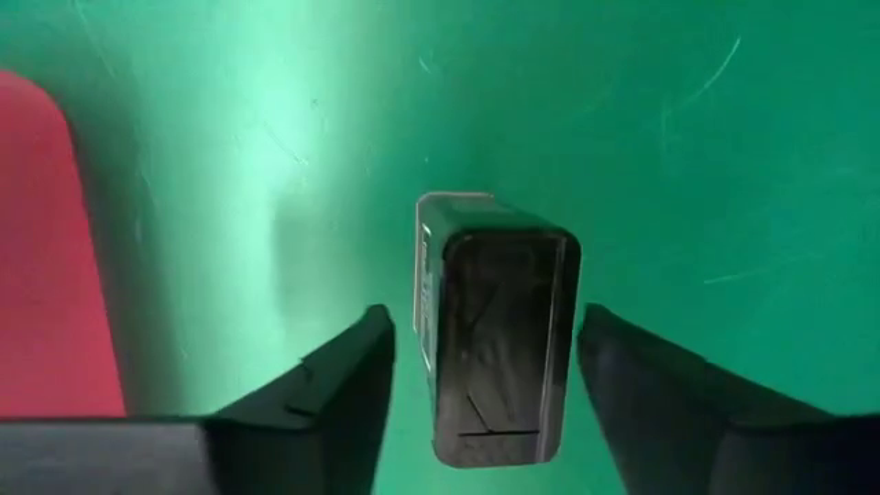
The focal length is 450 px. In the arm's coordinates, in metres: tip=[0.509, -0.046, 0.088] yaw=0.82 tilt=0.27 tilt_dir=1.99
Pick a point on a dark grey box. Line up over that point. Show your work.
Dark grey box: pixel (497, 323)
Where the gripper would land: (485, 329)
Error right in the picture ≈ -0.002 m
Error up in the picture ≈ 0.006 m
Picture right, in the arm's axes = (cos(yaw), sin(yaw)) = (cos(0.82), sin(0.82)) = (0.682, 0.731)
Picture up, in the arm's axes = (-sin(yaw), cos(yaw)) = (-0.731, 0.682)
Move = error right * picture right + error up * picture up = -0.002 * (0.682, 0.731) + 0.006 * (-0.731, 0.682) = (-0.006, 0.003) m
Goal = tip + move = (0.509, -0.046) + (-0.006, 0.003) = (0.503, -0.043) m
Distance to move = sqrt((-0.006)^2 + 0.003^2) = 0.007 m
Lined up before moving (within 0.02 m)? 0.007 < 0.02, so yes
